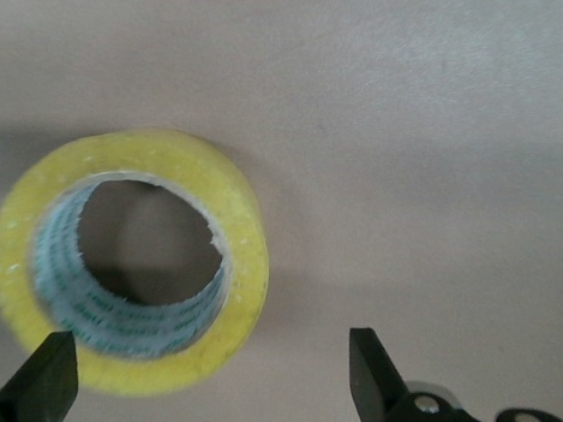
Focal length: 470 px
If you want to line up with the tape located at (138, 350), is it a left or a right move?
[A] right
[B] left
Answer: B
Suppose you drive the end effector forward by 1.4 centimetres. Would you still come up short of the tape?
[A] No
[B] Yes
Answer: B
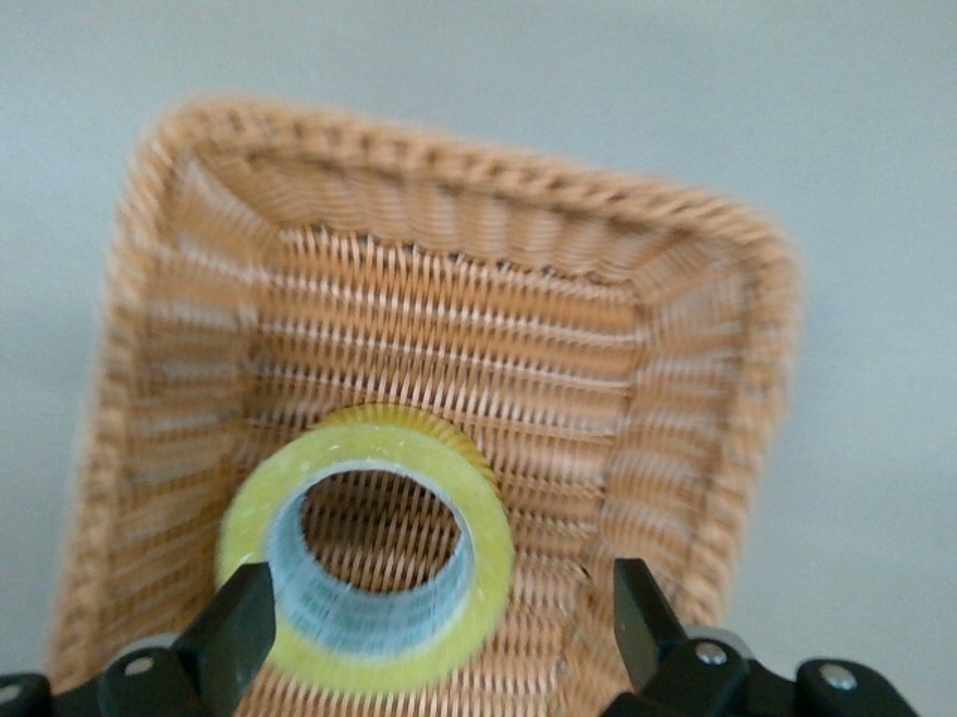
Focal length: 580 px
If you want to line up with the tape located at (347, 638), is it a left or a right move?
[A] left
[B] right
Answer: A
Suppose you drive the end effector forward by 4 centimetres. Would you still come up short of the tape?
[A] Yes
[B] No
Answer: A
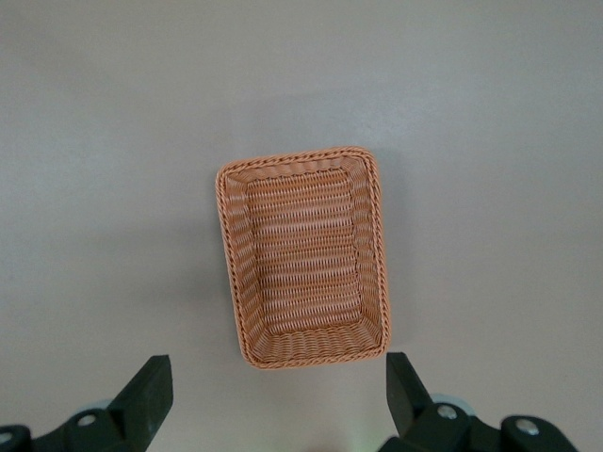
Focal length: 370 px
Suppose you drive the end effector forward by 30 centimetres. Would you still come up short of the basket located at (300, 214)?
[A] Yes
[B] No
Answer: A
